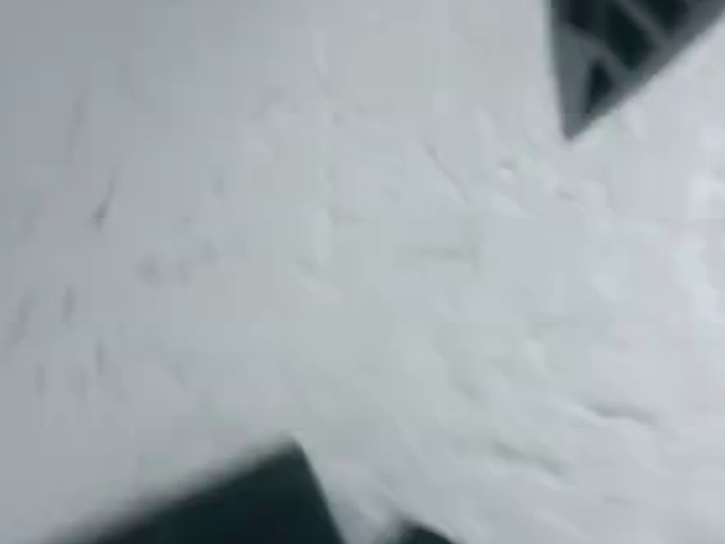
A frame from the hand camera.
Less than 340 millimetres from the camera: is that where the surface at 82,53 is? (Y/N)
Y
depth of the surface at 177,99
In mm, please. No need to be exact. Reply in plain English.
I'd say 185 millimetres.
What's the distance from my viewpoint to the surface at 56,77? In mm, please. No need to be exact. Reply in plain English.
The depth is 185 millimetres.
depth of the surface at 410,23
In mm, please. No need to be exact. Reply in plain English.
Around 173 millimetres.
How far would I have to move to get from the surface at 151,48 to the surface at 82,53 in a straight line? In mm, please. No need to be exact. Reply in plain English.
I get 17 millimetres.
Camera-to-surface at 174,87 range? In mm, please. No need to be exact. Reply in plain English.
I'd say 184 millimetres.
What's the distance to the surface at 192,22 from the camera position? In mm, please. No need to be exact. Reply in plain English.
Depth: 177 millimetres.
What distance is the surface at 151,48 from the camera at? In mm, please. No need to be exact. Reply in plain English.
The surface at 151,48 sits about 180 millimetres away.
